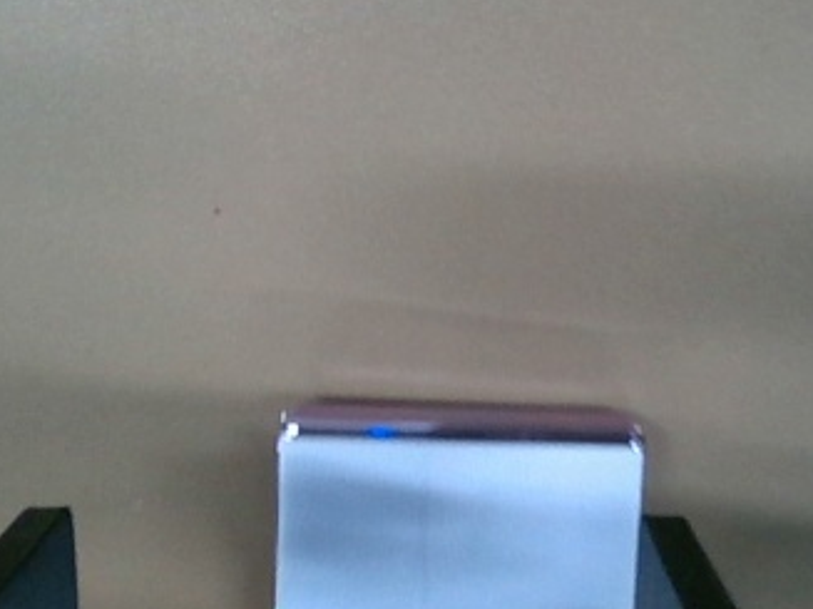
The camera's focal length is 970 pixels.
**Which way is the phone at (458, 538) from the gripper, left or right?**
For the phone at (458, 538), it's right.

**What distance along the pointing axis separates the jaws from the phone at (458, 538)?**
1.2 inches along the approach axis.

